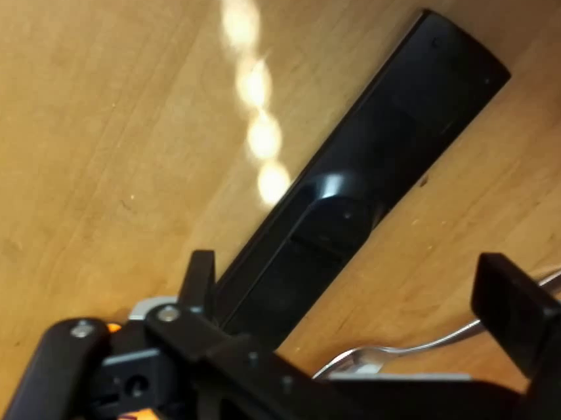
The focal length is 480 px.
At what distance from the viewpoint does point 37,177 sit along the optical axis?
0.726ft

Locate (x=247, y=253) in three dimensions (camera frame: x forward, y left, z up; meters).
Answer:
(0.252, 0.017, -0.023)

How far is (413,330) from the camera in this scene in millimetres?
318

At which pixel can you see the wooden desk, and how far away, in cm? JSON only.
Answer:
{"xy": [57, 177], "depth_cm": 22.3}

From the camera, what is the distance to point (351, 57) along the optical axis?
214 millimetres

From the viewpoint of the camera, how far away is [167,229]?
9.76 inches

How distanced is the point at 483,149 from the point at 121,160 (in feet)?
0.589

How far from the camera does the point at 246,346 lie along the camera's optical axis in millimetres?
95

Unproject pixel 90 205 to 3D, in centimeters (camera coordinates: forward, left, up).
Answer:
(23.4, 9.4, 0.2)

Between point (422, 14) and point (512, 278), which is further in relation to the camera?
point (422, 14)

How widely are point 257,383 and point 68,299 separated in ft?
0.700

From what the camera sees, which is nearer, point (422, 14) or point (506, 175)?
point (422, 14)

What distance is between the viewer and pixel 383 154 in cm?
22.9

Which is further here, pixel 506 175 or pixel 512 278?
pixel 506 175

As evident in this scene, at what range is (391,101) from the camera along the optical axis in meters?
0.217

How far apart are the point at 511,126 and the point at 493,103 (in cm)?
1.8

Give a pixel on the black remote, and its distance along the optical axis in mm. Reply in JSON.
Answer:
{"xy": [336, 198], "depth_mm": 231}

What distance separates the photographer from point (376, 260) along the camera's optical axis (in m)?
0.281

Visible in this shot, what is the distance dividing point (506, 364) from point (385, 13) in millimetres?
267
